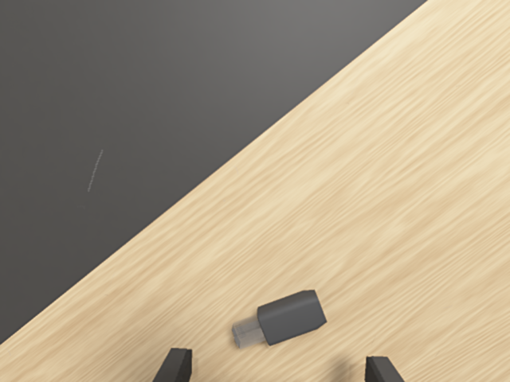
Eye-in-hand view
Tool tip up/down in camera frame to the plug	up
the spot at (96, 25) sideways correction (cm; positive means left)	9
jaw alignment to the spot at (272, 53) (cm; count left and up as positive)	0, 14
